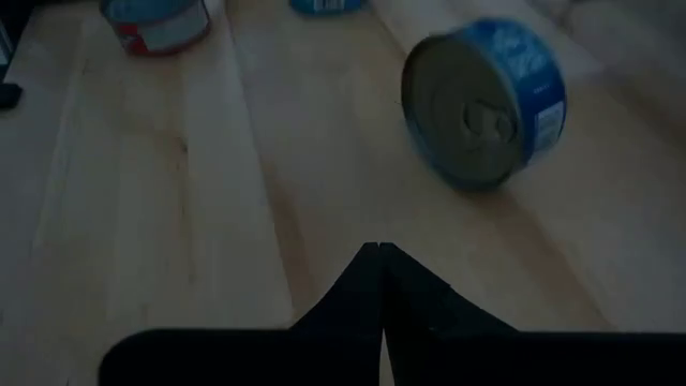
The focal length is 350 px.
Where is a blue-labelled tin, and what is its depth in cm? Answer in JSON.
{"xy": [485, 97], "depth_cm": 15.9}
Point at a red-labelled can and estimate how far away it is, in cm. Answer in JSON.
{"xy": [158, 26], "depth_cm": 28.5}
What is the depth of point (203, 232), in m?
0.199
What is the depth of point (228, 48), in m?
0.306
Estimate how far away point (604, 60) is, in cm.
27.0
